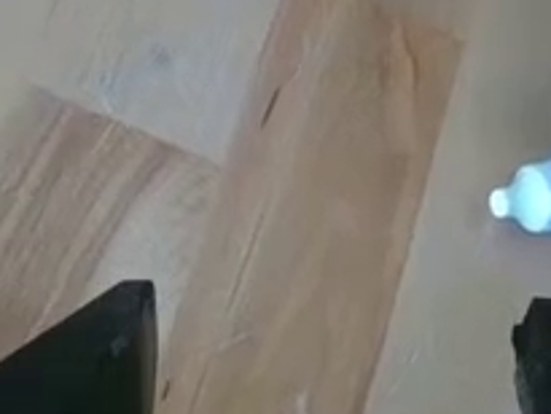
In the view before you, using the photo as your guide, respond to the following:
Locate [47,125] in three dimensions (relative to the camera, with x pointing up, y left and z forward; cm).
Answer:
(1.6, 4.3, 16.4)

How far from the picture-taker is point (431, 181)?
191mm

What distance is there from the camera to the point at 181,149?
0.566 ft

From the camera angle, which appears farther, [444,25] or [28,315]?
[444,25]

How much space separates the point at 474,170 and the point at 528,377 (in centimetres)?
9.6

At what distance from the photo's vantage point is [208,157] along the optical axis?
0.571 feet

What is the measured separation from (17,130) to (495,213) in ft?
0.341

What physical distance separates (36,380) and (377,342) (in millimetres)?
113

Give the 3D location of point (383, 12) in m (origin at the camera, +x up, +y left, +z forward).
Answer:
(0.043, -0.024, 0.192)

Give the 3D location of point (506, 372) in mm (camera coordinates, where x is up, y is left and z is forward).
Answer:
(-36, -50, 191)

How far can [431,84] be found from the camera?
0.194 m

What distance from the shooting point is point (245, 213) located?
175 mm

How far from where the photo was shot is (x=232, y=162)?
0.176 metres

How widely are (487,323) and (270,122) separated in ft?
0.212

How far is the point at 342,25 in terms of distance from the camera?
188 mm

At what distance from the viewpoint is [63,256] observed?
0.162 meters

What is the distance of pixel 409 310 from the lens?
7.28 inches

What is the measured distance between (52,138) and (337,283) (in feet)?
0.210
